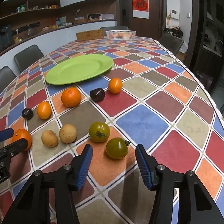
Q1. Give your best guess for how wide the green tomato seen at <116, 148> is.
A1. 1.1 inches.

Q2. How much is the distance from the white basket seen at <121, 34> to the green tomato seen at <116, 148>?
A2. 35.0 inches.

